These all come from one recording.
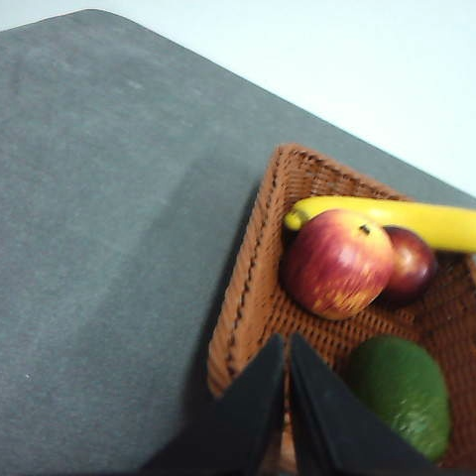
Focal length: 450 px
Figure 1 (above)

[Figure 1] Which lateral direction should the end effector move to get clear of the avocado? Left.
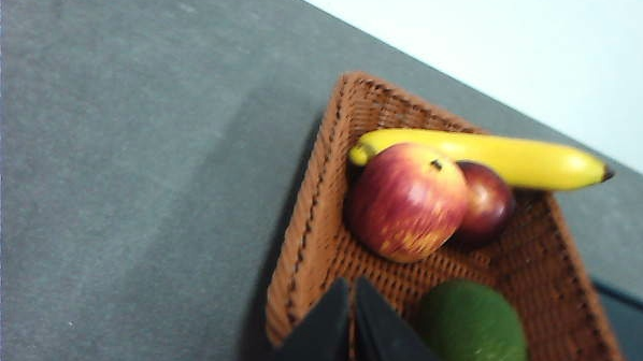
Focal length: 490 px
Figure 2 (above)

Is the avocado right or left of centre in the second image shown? Right.
